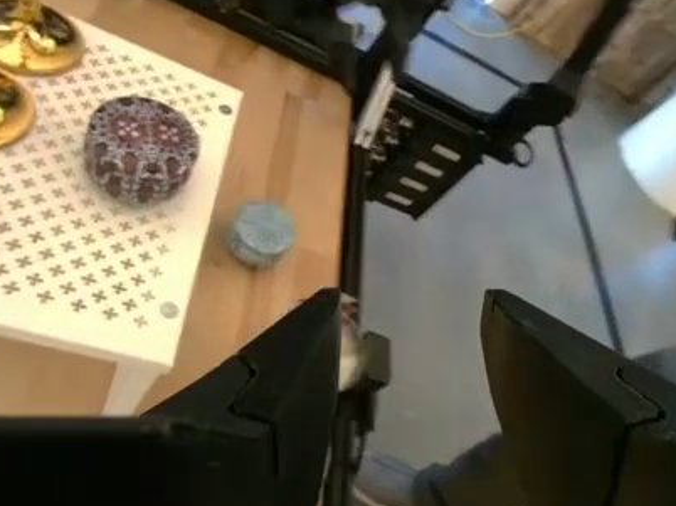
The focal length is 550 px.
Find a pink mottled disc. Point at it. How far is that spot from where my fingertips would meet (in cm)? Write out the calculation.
Where the fingertips would meet: at (410, 312), depth ~ 11.0 cm
Pink mottled disc: at (140, 133), depth ~ 31.1 cm
Ahead = object depth - fingertip depth = 31.1 - 11.0 = 20.1 cm
Right of the fingertips ~ -13.6 cm
Down from the fingertips ~ -6.7 cm
Distance = sqrt(ahead**2 + right**2 + down**2) = sqrt(20.1**2 + (-13.6)**2 + (-6.7)**2) = 25.2 cm
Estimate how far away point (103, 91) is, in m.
0.366
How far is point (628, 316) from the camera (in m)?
2.332
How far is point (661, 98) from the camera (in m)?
3.716
